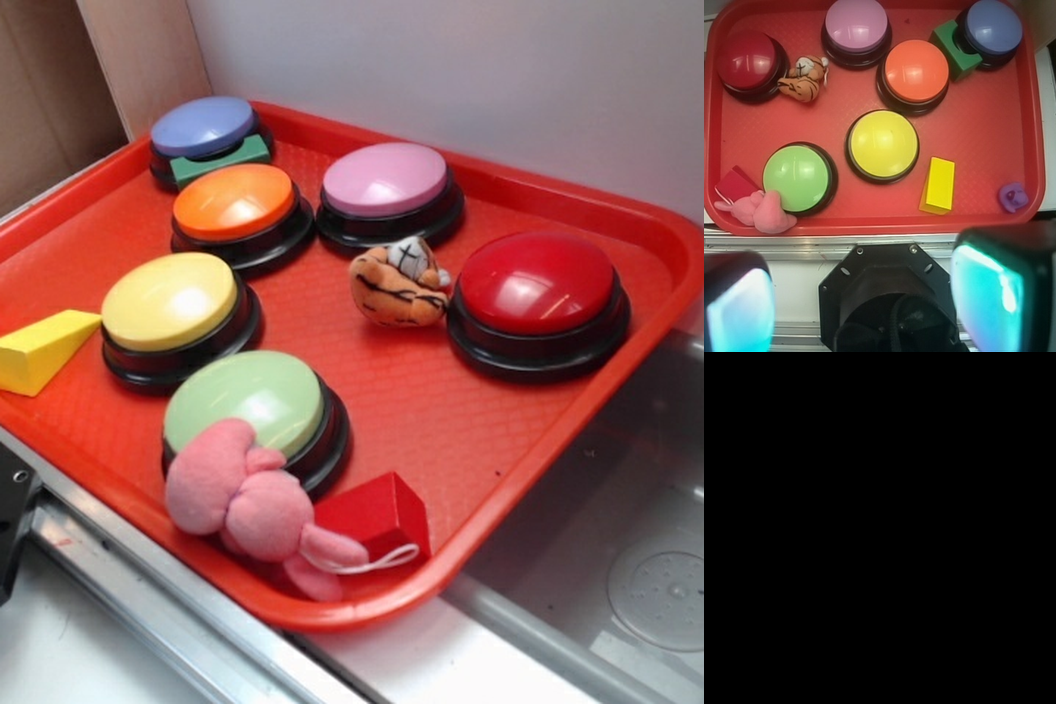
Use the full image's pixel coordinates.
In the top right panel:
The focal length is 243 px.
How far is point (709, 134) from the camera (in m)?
0.28
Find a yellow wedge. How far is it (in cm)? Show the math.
Location: (939, 185)
Edge pixels: (933, 214), (947, 159)
Size in pixels = sqrt((947 - 933)^2 + (214 - 159)^2) = 57 px
Physical size ≈ 6.6 cm
Distance from the camera = focal length * physical size / size in pixels = 243 * 6.6 / 57 = 28.1 cm
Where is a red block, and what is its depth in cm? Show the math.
Location: (734, 185)
Edge pixels: (725, 199), (748, 176)
Size in pixels = sqrt((748 - 725)^2 + (199 - 176)^2) = 33 px
Physical size ≈ 3.8 cm
Distance from the camera = focal length * physical size / size in pixels = 243 * 3.8 / 33 = 28.0 cm
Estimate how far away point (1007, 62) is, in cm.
29.9
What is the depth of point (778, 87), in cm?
28.2
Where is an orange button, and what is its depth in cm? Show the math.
Location: (916, 72)
Edge pixels: (884, 72), (948, 72)
Size in pixels = 948 - 884 = 64 px
Physical size ≈ 7.2 cm
Distance from the camera = focal length * physical size / size in pixels = 243 * 7.2 / 64 = 27.3 cm
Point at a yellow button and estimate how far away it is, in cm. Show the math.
Location: (882, 145)
Edge pixels: (845, 146), (918, 146)
Size in pixels = 918 - 845 = 73 px
Physical size ≈ 7.9 cm
Distance from the camera = focal length * physical size / size in pixels = 243 * 7.9 / 73 = 26.3 cm
